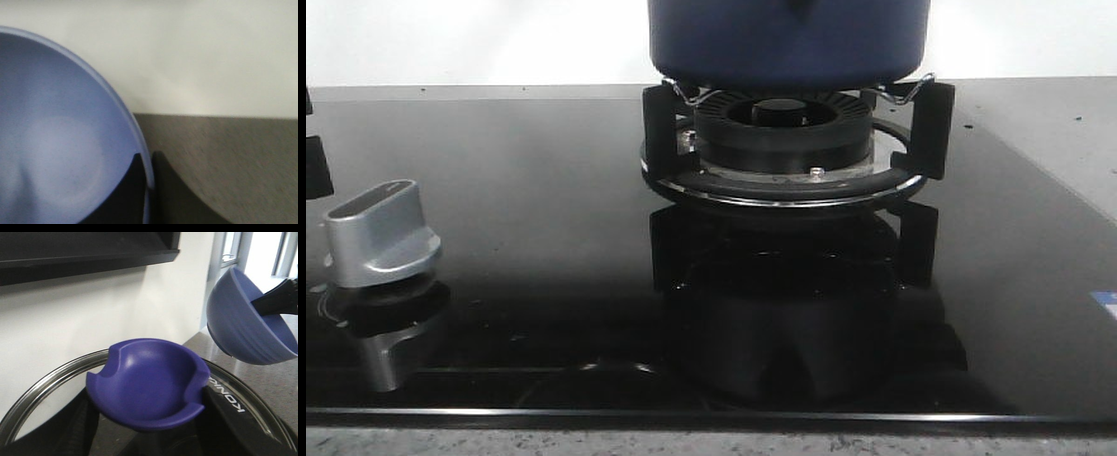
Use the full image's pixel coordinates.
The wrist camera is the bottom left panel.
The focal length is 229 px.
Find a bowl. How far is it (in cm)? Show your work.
Position in the image: (247, 325)
Endpoints: (214, 287), (275, 363)
Span in the image = sqrt((275 - 214)**2 + (363 - 287)**2) = 97 px
True span ~ 12.4 cm
Depth = focal length * true span / span in the image = 229 * 12.4 / 97 = 29.3 cm
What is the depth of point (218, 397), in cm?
9.9
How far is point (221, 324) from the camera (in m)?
0.296
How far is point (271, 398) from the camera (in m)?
0.542
